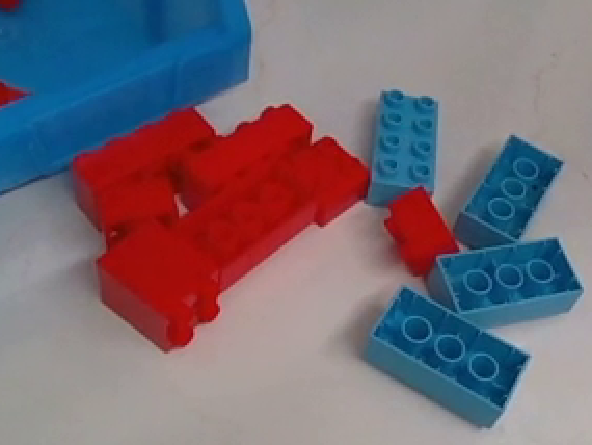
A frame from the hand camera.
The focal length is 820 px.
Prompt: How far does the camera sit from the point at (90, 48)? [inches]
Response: 17.6 in.

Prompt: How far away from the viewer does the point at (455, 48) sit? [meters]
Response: 0.488 m.

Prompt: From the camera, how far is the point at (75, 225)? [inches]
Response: 15.1 in.

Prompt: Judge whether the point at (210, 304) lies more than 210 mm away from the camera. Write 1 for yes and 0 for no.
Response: 1

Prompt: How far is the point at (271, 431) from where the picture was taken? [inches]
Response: 13.1 in.

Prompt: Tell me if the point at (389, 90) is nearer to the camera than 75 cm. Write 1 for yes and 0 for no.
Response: 1

